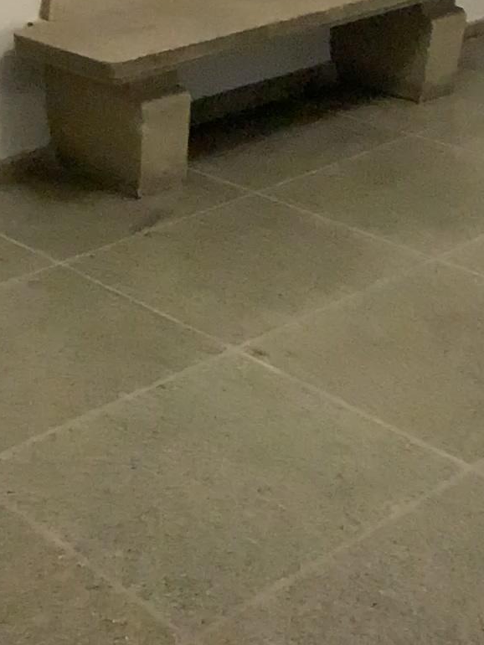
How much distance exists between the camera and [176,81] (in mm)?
3912

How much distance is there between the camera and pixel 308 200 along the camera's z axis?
149 inches

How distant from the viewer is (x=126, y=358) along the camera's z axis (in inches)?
117

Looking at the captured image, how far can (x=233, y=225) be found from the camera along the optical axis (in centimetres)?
363

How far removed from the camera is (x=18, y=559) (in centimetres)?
232

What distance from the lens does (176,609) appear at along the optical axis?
219 centimetres

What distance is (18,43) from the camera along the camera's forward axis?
386cm

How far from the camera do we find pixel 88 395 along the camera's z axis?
281cm

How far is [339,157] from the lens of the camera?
13.4 feet
